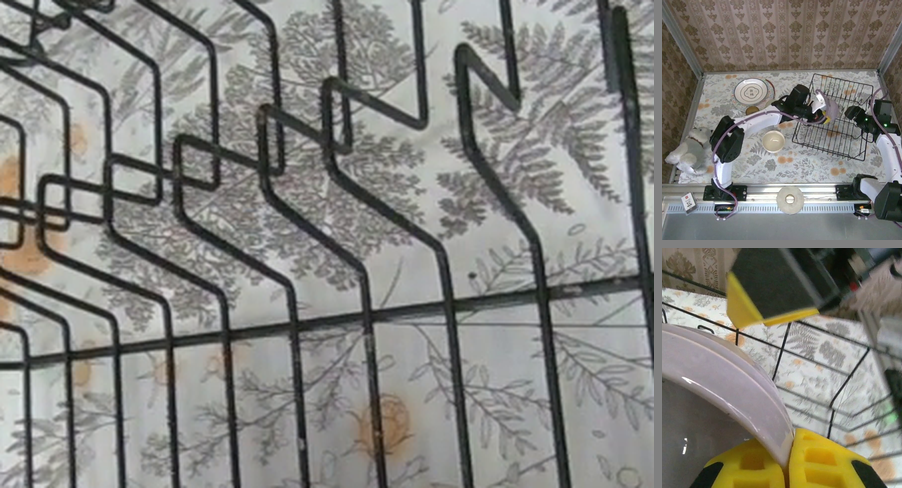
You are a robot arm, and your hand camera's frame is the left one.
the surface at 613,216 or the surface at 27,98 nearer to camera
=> The surface at 613,216.
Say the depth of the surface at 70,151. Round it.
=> 0.34 m.
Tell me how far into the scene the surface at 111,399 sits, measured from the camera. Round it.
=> 0.31 m.
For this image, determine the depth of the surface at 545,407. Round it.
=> 0.23 m.
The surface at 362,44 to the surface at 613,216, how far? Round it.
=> 0.11 m.
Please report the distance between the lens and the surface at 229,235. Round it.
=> 0.30 m.
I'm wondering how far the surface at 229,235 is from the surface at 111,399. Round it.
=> 0.09 m.
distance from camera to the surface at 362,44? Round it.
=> 0.28 m.
